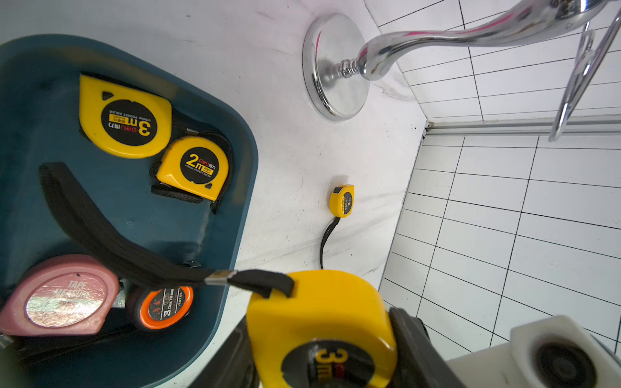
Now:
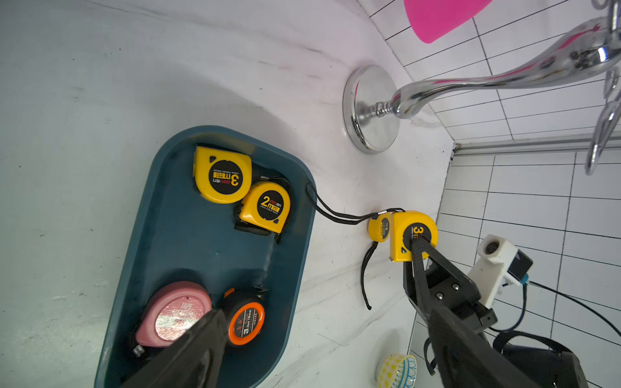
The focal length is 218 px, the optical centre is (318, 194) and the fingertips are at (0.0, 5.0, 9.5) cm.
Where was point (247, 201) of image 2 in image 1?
[166, 158]
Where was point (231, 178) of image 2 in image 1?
[138, 126]
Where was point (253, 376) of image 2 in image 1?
[172, 364]
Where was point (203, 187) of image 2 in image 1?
[93, 132]
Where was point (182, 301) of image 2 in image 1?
[70, 278]
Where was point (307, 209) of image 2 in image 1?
[247, 174]
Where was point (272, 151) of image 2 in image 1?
[200, 96]
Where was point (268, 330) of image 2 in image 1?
[198, 311]
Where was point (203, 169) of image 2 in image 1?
[92, 108]
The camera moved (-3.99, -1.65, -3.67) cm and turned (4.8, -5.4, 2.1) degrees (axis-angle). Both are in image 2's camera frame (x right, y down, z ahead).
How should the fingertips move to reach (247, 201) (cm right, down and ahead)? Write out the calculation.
Match in image 1: (166, 158)
Lens distortion: small
Without the rotation = (166, 158) rotated by (-4.8, 5.4, -2.1) degrees = (195, 183)
Disparity in x = 195 − 247 = -52 px
Pixels from centre = 195 − 318 = -123 px
Depth = (focal length × move right − pixels from centre × move ahead) ÷ disparity = (218 × (-3.99) − (-123) × (-3.67)) ÷ (-52) = (-869.82 − 451.41) ÷ (-52) = -1321.23 ÷ (-52) = 25.4 cm
Right of the camera = (x − centre x) × depth ÷ focal length = (247 − 318) × 25.4 ÷ 218 = -8.3 cm
Down from the camera = (y − centre y) × depth ÷ focal length = (201 − 194) × 25.4 ÷ 218 = 0.8 cm
From the fingertips = (right, down, depth) − fingertips = (-8.3, 0.8, 25.4) − (0.0, 5.0, 9.5) = (-8.3, -4.2, 15.9) cm
Would closing now pinch that exact spot? no
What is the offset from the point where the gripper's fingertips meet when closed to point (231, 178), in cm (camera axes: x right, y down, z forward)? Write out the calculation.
Match in image 1: (138, 126)
Lens distortion: small
Without the rotation = (138, 126) rotated by (-4.8, 5.4, -2.1) degrees = (171, 155)
Disparity in x = 171 − 231 = -60 px
Pixels from centre = 171 − 318 = -147 px
Depth = (focal length × move right − pixels from centre × move ahead) ÷ disparity = (218 × (-3.99) − (-147) × (-3.67)) ÷ (-60) = (-869.82 − 539.49) ÷ (-60) = -1409.31 ÷ (-60) = 23.5 cm
Right of the camera ≈ -9.5 cm
Down from the camera ≈ -1.6 cm
From the fingertips = (right, down, depth) − fingertips = (-9.5, -1.6, 23.5) − (0.0, 5.0, 9.5) = (-9.5, -6.6, 14.0) cm
Would closing now pinch that exact spot? no
